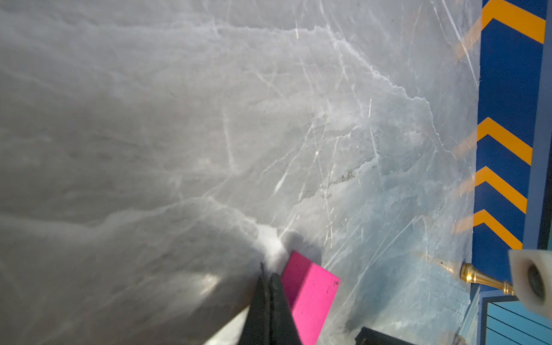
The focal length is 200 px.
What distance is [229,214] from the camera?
0.085 m

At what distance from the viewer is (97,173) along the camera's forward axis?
0.059m

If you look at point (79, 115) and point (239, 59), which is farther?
point (239, 59)

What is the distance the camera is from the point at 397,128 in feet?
0.536

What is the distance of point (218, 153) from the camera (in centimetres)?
8.0

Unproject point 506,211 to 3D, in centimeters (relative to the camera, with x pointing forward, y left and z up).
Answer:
(37.4, -41.9, -6.6)

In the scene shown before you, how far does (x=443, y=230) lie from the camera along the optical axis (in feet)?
0.850

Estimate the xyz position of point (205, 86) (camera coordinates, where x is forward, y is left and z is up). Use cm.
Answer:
(7.4, 2.6, 3.0)

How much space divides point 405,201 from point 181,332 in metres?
0.193

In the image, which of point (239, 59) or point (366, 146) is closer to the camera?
point (239, 59)

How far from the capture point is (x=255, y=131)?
0.290ft

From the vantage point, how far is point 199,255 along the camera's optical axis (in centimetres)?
7.9

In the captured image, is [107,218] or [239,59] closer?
[107,218]

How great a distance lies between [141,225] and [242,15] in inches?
3.29

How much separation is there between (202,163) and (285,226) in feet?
0.171

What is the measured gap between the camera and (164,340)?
7.5 cm

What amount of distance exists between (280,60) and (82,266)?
0.335ft

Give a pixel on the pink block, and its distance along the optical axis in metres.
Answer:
(309,292), 0.100 metres

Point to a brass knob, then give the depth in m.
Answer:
[473, 276], 0.326 m
